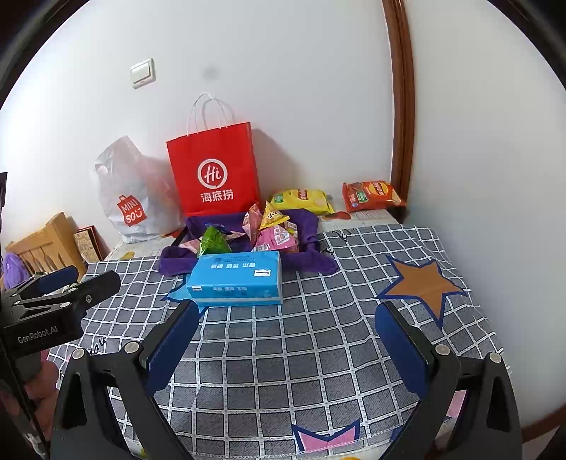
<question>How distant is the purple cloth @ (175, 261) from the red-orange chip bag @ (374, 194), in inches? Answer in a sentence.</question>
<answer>The distance from the red-orange chip bag @ (374, 194) to the purple cloth @ (175, 261) is 22.6in.</answer>
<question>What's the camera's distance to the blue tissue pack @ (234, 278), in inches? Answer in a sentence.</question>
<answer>Seen from the camera, the blue tissue pack @ (234, 278) lies at a depth of 13.1in.</answer>
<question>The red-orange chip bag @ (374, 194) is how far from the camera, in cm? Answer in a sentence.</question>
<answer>In this image, the depth of the red-orange chip bag @ (374, 194) is roughly 62.2cm.</answer>
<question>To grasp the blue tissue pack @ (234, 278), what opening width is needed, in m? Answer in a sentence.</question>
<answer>The real width of the blue tissue pack @ (234, 278) is roughly 0.093m.</answer>
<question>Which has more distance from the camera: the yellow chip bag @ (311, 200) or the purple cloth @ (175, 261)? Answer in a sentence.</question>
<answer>In terms of distance to the camera, between the purple cloth @ (175, 261) and the yellow chip bag @ (311, 200) the larger belongs to the yellow chip bag.</answer>
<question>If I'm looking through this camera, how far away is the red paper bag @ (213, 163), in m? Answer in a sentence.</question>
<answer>Relative to the camera, the red paper bag @ (213, 163) sits at a depth of 0.518m.</answer>
